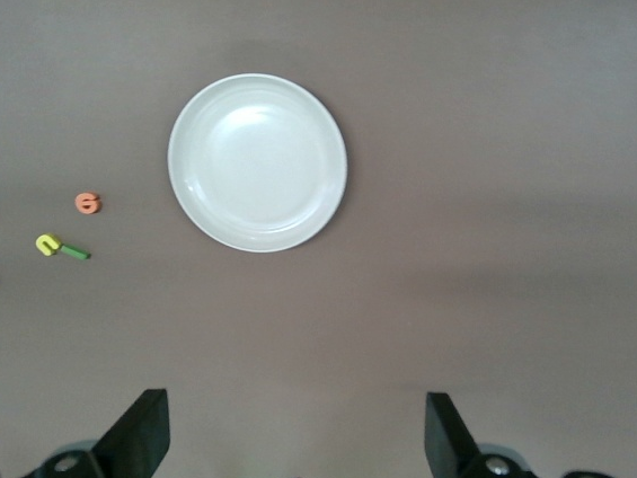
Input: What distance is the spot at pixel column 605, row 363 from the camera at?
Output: 21.9 inches
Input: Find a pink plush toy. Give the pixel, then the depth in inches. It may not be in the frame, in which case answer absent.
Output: absent
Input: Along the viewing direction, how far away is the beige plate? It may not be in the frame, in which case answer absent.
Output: 20.0 inches
